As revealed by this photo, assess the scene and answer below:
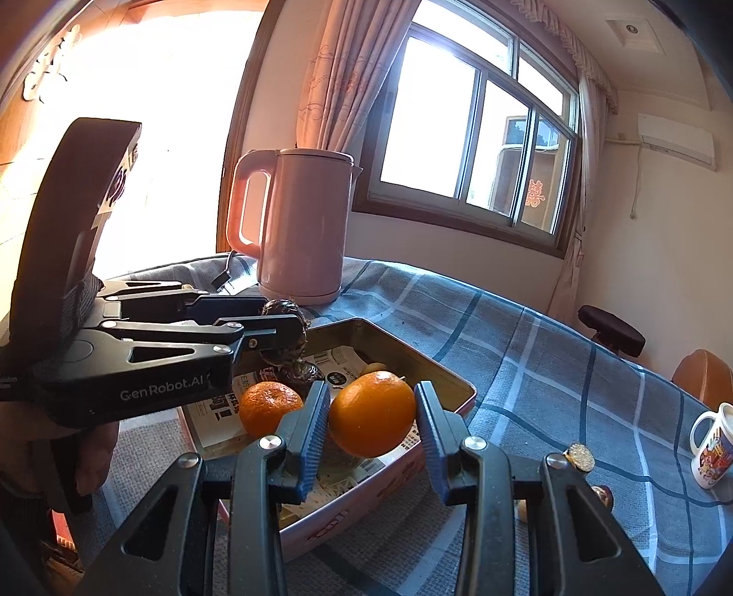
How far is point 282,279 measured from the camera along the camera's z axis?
39.5 centimetres

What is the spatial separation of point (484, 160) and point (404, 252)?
2.583ft

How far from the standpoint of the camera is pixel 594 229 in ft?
5.730

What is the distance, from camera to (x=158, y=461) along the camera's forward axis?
0.132 metres

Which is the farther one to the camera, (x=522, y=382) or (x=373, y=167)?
(x=373, y=167)

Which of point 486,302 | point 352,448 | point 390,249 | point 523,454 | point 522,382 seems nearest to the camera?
point 352,448

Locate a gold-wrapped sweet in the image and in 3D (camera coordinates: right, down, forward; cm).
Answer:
[580, 455], at (17.8, 11.8, 16.6)

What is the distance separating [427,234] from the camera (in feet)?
4.297

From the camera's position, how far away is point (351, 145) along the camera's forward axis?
3.114ft

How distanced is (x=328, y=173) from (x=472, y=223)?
1.239 metres

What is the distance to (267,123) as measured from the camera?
824 millimetres

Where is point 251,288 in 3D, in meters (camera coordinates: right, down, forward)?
(-0.193, -0.044, 0.431)

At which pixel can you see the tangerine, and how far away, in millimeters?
(270, 407), 168 millimeters

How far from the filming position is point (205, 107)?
2.333ft

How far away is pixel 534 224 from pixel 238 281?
2.088 meters

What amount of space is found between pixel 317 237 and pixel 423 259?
1056 mm

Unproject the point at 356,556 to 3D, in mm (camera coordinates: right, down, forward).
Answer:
(-8, 135, 115)

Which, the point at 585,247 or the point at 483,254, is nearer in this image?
the point at 483,254

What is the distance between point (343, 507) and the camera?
0.112m
